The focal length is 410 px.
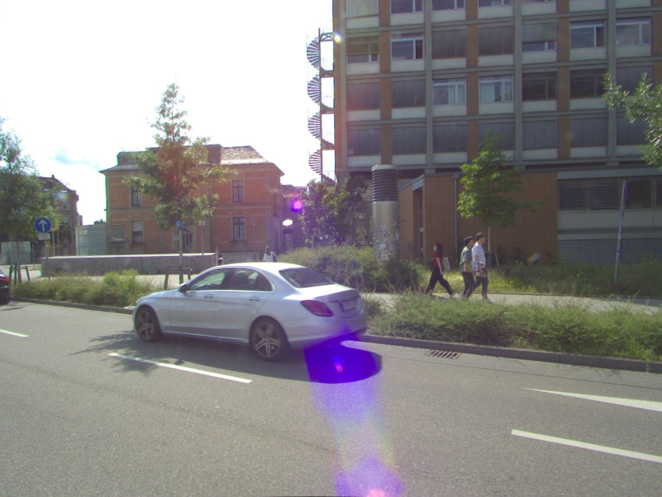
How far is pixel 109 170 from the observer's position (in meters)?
46.7

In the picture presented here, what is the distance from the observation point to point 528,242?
20.7 meters

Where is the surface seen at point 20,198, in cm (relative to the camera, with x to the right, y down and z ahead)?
(-1396, -217, 1769)

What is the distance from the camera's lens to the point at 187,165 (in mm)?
11377

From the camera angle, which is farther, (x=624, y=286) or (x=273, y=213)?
(x=273, y=213)

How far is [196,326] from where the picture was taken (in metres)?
6.74

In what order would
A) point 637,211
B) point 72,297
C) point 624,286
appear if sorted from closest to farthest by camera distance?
point 624,286
point 72,297
point 637,211

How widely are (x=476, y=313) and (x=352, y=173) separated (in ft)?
91.3

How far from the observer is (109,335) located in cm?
798

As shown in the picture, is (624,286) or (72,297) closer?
(624,286)

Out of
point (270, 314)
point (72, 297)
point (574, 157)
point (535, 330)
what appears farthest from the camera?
point (574, 157)

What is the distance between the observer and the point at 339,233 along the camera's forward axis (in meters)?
31.8

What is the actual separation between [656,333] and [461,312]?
2650 mm

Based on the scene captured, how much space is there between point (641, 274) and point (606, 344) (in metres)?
8.34

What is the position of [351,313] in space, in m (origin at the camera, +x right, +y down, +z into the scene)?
(0.30, 0.90, 5.82)

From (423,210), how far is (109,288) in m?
17.0

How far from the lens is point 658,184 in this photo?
66.5ft

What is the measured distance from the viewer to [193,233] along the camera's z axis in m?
45.6

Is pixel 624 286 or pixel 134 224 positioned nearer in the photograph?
pixel 624 286

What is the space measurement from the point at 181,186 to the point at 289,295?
681 cm

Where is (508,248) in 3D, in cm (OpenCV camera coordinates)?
(888, -1, 2078)

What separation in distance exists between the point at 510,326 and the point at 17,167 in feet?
66.9

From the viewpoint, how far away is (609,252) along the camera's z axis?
2037cm
